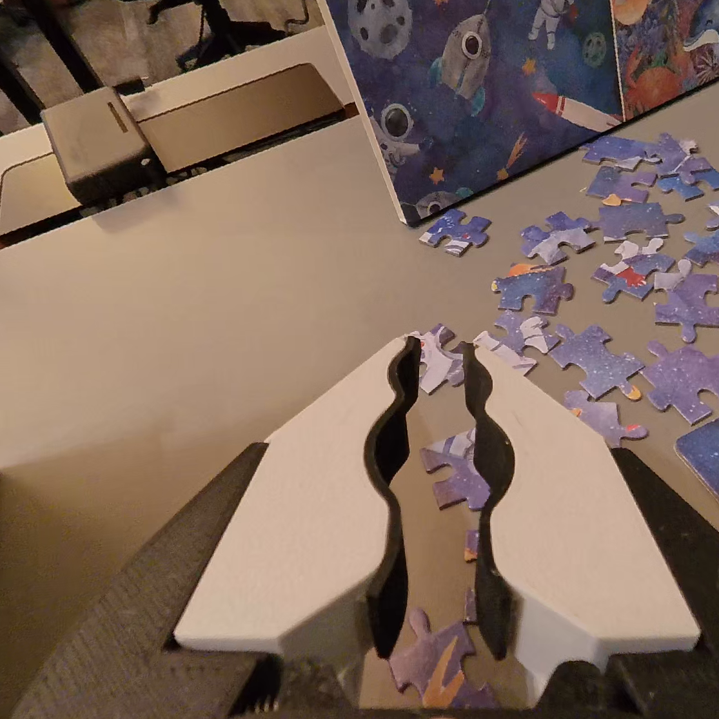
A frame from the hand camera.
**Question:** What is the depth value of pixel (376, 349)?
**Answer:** about 250 millimetres

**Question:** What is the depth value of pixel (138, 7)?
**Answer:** about 3116 millimetres

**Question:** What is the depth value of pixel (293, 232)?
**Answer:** about 325 millimetres

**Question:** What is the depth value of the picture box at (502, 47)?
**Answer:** about 271 millimetres

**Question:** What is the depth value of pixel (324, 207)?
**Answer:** about 332 millimetres

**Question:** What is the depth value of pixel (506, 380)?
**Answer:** about 111 millimetres

